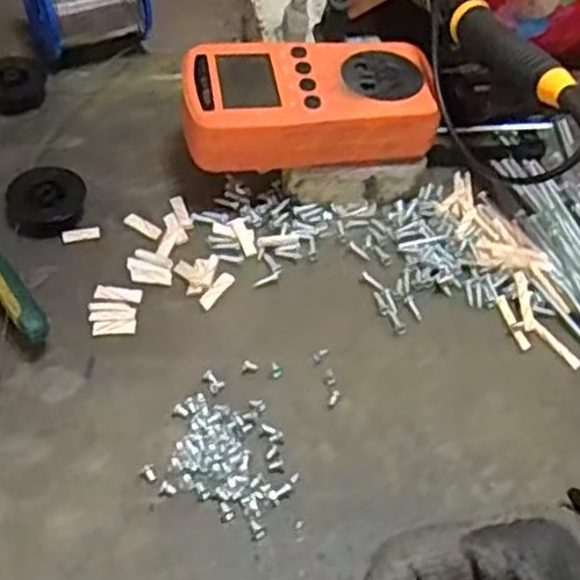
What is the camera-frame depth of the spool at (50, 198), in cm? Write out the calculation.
Edges: (4, 198), (85, 198)
Actual size parallel to the image plane ~ 4.2 cm
Apparent size = 85 - 4 = 81 px
Focal length ~ 780 px
Depth = focal length * actual size / apparent size = 780 * 4.2 / 81 = 40.4 cm
